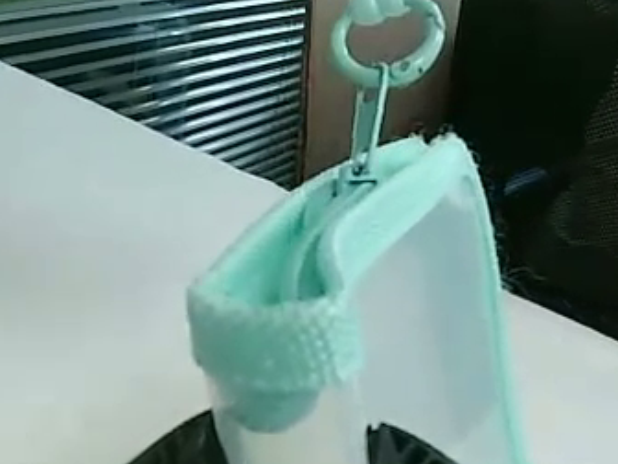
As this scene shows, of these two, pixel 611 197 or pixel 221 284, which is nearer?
pixel 221 284

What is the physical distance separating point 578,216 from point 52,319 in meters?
0.455

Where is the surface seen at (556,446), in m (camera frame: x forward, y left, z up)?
(0.373, -0.112, -0.097)

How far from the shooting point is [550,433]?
380mm

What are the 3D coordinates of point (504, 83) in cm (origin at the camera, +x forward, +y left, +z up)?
(74.3, -17.1, 12.8)

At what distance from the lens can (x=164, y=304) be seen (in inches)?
16.49

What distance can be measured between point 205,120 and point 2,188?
0.609 meters

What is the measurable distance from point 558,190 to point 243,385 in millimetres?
621

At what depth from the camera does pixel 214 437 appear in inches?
5.06

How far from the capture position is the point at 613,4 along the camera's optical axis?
0.631 metres

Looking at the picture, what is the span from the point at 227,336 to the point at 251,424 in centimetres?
1.6

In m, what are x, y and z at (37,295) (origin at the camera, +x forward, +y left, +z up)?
(0.409, 0.133, -0.031)

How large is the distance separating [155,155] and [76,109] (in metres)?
0.082

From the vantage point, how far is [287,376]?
4.66 inches

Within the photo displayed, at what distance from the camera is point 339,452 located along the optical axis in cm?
12.4

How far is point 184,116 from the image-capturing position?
3.462 ft

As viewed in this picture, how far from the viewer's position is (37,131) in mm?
559

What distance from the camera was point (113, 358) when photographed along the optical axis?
14.92 inches
